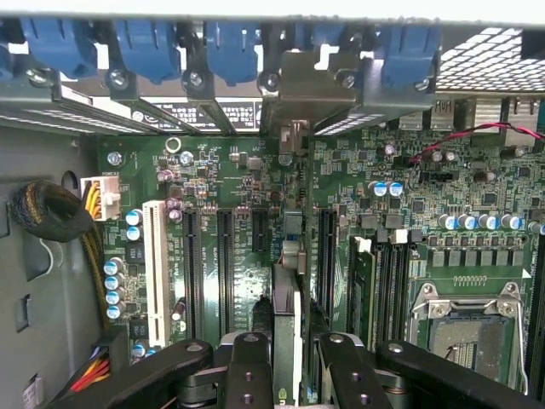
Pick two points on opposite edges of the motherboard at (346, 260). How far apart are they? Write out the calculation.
Real size: about 26.6 cm
Edges: (119, 268), (537, 255)
Size in pixels = sqrt((537 - 119)^2 + (268 - 255)^2) = 418 px
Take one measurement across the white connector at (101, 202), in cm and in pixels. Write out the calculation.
Real size: about 2.3 cm
Edges: (99, 177), (103, 221)
Size in pixels = sqrt((103 - 99)^2 + (221 - 177)^2) = 44 px
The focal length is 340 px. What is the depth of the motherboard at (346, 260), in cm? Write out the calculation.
Distance from the camera = focal length * real size / size in pixels = 340 * 26.6 / 418 = 21.6 cm
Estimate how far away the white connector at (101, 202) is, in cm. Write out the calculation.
Distance from the camera = focal length * real size / size in pixels = 340 * 2.3 / 44 = 17.8 cm
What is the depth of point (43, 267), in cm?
15.8
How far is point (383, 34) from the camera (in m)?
0.08
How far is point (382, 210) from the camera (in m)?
0.21
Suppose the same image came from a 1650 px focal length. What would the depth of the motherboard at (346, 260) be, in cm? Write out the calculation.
Distance from the camera = focal length * real size / size in pixels = 1650 * 26.6 / 418 = 105.0 cm
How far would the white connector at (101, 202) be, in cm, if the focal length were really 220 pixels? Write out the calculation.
Distance from the camera = focal length * real size / size in pixels = 220 * 2.3 / 44 = 11.5 cm
